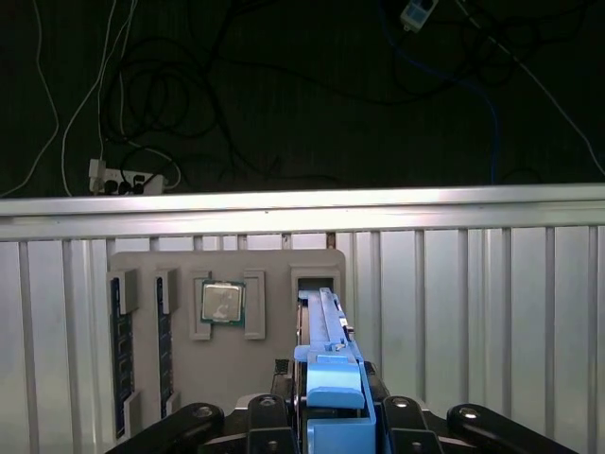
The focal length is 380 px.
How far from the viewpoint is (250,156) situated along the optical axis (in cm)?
116.9

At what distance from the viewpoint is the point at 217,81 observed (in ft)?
3.808

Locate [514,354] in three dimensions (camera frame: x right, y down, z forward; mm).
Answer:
(197, 113, 344)

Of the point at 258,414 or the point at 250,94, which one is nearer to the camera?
the point at 258,414

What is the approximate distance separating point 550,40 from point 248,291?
1.343 m

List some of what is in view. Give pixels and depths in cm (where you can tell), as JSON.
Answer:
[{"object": "disk", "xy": [326, 359], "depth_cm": 13.3}, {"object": "processor chip", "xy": [223, 303], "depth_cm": 31.8}, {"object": "grey holder tray", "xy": [269, 377]}]

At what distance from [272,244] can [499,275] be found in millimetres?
210

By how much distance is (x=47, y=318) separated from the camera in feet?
1.113

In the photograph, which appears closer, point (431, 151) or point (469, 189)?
point (469, 189)

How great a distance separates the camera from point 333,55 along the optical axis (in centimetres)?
115.9

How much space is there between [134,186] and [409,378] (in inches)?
41.55

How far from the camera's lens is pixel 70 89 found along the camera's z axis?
116.8cm

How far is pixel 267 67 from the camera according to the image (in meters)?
1.159

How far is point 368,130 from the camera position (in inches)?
46.08

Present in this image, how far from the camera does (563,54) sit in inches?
45.68

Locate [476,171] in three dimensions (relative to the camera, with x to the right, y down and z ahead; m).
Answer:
(0.553, -0.192, 1.181)

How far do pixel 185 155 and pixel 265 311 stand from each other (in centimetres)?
96.2
